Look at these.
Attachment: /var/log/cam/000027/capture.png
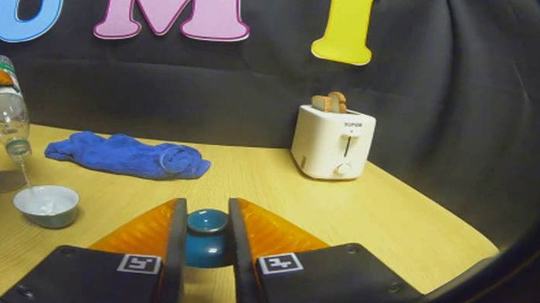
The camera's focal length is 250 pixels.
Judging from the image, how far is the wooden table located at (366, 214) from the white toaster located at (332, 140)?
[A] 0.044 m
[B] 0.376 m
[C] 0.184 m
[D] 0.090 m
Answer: [C]
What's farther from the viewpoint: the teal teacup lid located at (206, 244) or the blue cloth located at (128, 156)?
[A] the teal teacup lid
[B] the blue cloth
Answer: [B]
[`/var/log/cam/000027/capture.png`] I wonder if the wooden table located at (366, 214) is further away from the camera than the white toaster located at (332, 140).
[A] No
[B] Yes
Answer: [A]
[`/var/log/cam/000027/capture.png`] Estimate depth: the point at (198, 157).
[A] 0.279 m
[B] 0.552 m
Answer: [B]
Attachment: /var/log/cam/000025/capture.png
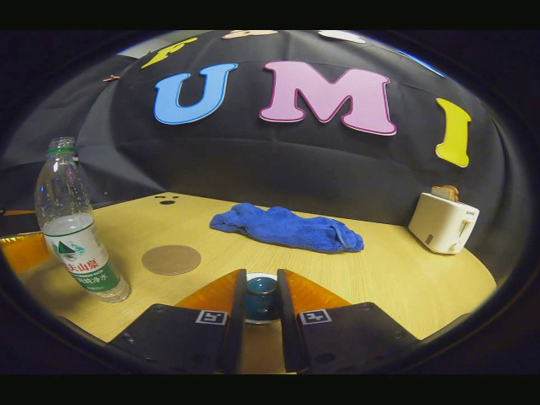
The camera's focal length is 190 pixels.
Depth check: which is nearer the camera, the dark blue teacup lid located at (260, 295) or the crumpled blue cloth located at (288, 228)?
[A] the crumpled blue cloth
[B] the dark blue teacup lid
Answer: [B]
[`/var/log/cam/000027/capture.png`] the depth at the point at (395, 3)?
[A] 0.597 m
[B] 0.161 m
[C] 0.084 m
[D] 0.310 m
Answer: [A]
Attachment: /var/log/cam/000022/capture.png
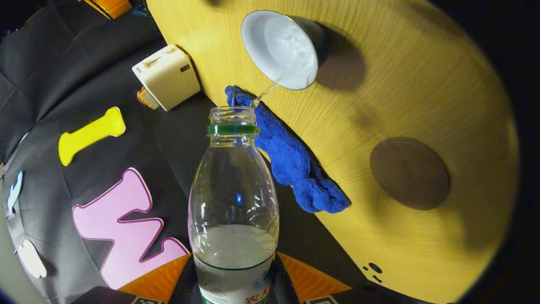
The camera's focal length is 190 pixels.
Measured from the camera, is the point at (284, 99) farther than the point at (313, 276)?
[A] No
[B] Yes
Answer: [B]
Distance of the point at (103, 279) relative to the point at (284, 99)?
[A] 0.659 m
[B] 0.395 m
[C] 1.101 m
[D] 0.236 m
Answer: [A]
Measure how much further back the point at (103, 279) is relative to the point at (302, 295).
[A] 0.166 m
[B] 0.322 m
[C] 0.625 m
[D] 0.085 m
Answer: [A]
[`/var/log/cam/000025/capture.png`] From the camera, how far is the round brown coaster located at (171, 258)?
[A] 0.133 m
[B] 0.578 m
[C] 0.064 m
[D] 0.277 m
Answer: [D]
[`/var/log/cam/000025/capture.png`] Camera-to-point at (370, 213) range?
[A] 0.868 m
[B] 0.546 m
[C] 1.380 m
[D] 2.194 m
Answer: [B]
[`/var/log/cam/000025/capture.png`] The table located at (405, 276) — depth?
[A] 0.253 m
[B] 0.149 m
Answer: [A]
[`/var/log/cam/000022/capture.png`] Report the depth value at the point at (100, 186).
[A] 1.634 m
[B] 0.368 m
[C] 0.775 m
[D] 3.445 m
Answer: [B]
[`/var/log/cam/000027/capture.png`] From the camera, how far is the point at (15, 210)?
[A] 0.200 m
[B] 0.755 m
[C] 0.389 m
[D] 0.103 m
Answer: [A]
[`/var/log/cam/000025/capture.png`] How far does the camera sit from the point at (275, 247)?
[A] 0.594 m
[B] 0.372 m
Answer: [B]
